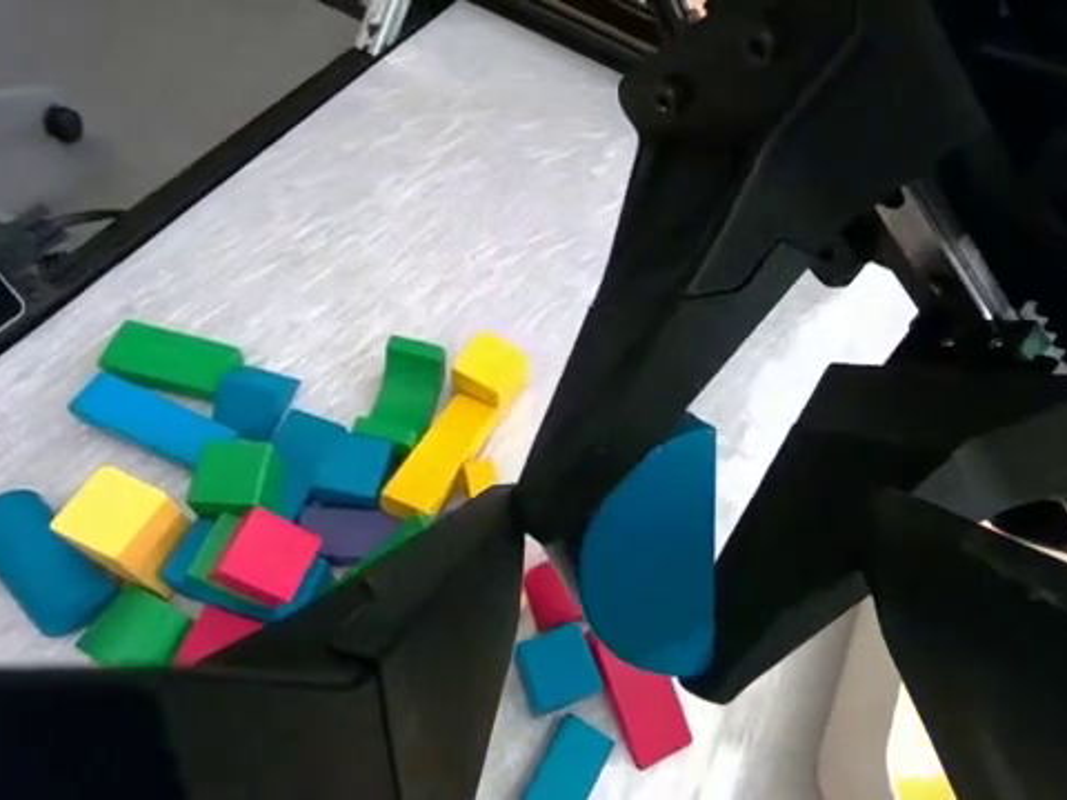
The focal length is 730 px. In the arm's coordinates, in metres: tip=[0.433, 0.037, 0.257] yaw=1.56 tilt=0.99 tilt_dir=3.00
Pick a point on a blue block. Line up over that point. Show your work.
Blue block: pixel (652, 545)
Going straight down, the gripper lands at: (687, 522)
Gap right in the picture ≈ -0.007 m
Gap up in the picture ≈ -0.008 m
Picture right, in the arm's axes = (cos(yaw), sin(yaw)) = (cos(1.56), sin(1.56)) = (0.011, 1.000)
Picture up, in the arm's axes = (-sin(yaw), cos(yaw)) = (-1.000, 0.011)
Move = gap right × picture right + gap up × picture up = -0.007 × (0.011, 1.000) + (-0.008) × (-1.000, 0.011) = (0.008, -0.007) m
Target = tip + move = (0.433, 0.037) + (0.008, -0.007) = (0.441, 0.030) m
Length of the move = √(0.008² + (-0.007)²) = 0.011 m
Already lined up (within 0.02 m)? 0.011 < 0.02, so yes
